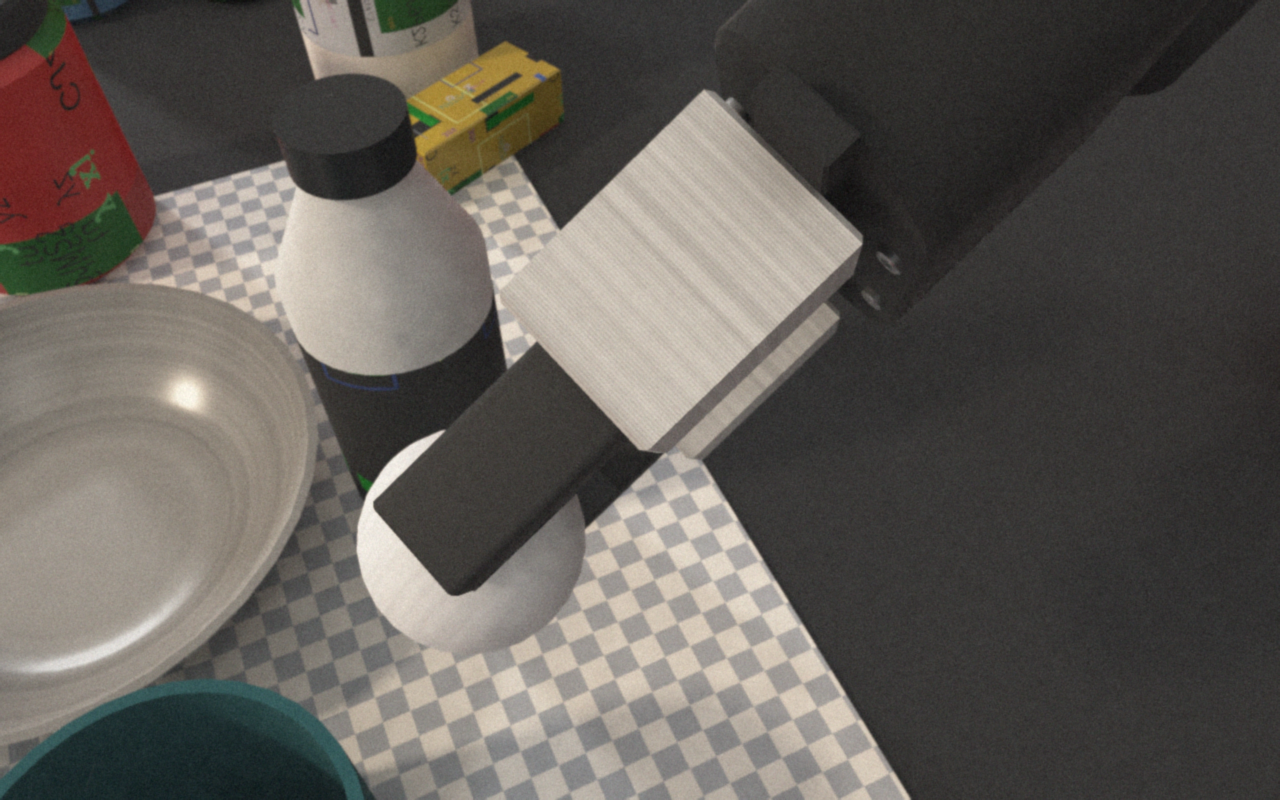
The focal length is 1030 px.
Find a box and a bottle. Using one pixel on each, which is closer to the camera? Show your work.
Box: pixel (484, 114), depth ~ 43.0 cm
Bottle: pixel (380, 274), depth ~ 24.4 cm
Depths: 24.4 < 43.0
Closer: bottle
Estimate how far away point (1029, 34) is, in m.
0.129
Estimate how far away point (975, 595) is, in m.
0.322
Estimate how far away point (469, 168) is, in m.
0.439
